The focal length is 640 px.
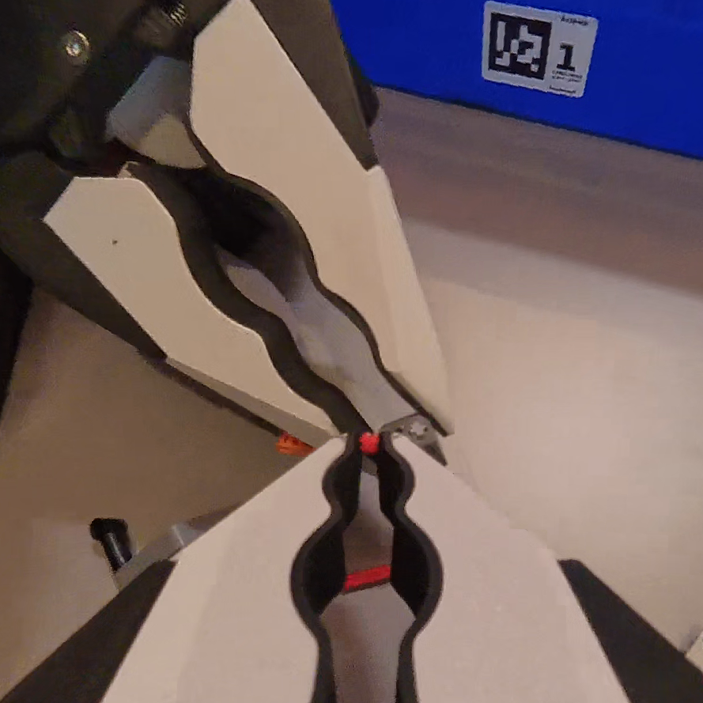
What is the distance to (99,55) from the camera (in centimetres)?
15.0

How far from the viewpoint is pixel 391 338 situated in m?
0.15

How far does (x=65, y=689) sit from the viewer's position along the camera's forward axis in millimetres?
67

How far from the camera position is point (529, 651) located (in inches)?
2.84

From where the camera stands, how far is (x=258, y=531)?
9.6cm

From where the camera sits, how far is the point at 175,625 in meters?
0.08

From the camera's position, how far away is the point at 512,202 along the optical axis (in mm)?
269

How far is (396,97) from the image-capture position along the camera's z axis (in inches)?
12.10
